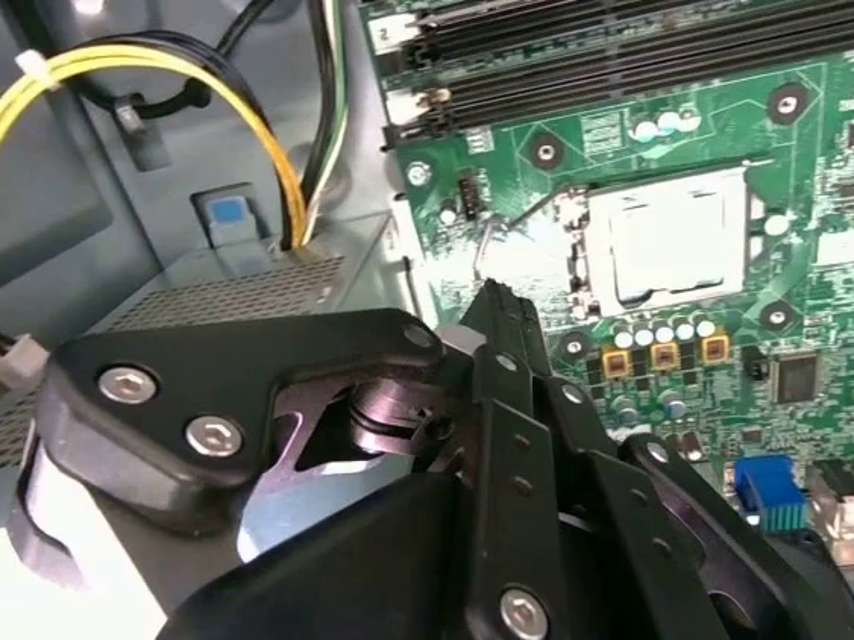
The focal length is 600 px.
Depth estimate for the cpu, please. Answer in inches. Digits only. 8.0
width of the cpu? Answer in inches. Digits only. 2.1
